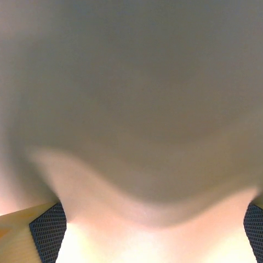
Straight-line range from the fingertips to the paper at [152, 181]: 2.0 cm.
